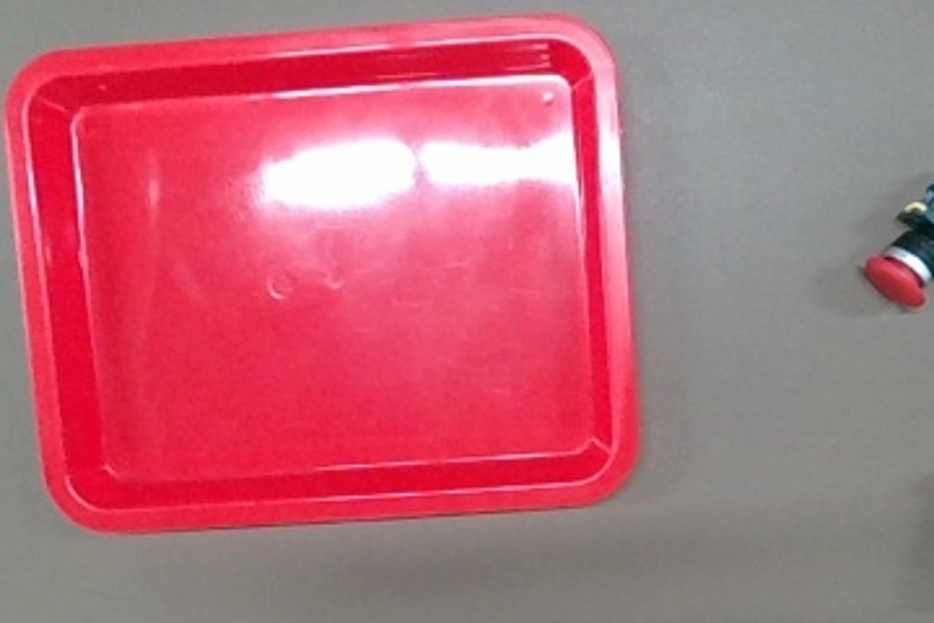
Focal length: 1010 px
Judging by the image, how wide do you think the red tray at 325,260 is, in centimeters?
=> ~32.8 centimeters
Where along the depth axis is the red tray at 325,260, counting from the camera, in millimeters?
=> ~569 millimeters
